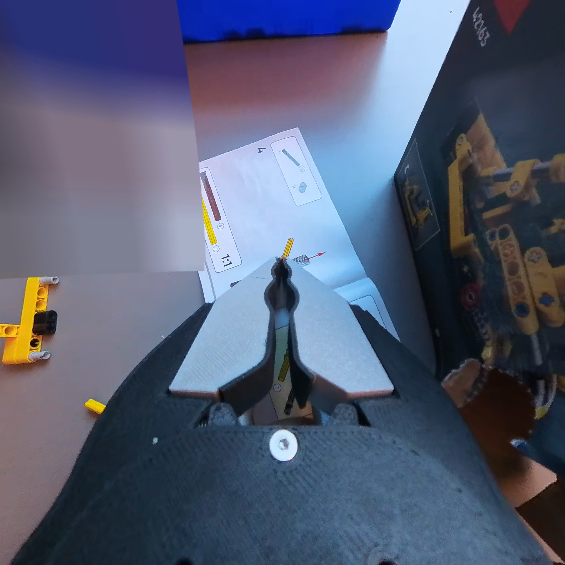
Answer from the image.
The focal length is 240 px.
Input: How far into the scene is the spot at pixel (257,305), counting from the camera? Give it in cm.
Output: Approx. 9.5 cm
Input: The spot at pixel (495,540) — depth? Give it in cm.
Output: Approx. 3.8 cm
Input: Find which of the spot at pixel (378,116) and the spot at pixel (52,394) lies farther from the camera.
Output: The spot at pixel (378,116)
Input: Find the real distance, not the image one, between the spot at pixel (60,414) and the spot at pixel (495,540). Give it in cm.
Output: Approx. 20.3 cm
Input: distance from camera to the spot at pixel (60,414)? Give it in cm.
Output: Approx. 14.4 cm
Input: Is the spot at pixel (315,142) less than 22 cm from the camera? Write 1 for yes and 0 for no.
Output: 1
